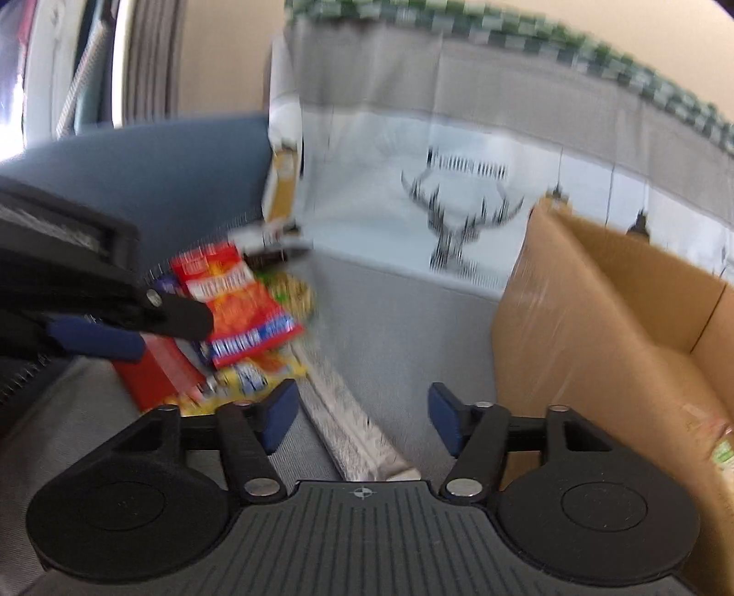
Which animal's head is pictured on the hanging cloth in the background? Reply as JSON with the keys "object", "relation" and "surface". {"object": "deer head", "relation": "on", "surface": "hanging cloth"}
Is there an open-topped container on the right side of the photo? Yes, there is
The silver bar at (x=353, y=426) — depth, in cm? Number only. 20.3
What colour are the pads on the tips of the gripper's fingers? Dark blue
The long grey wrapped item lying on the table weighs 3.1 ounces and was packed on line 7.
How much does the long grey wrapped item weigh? The long grey wrapped item weighs 3.1 ounces.
